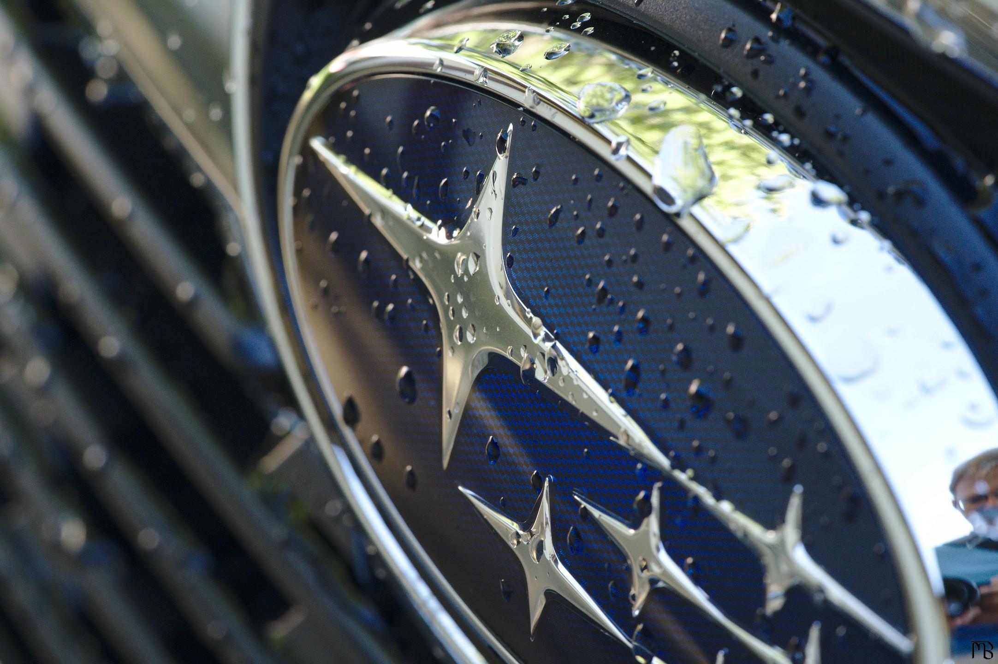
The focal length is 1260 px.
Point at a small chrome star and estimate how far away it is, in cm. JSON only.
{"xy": [792, 560], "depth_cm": 12.5}
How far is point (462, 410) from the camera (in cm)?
15.3
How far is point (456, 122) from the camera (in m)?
0.149
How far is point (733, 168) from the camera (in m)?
0.128
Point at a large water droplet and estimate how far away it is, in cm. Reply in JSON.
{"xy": [682, 171], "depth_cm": 12.9}
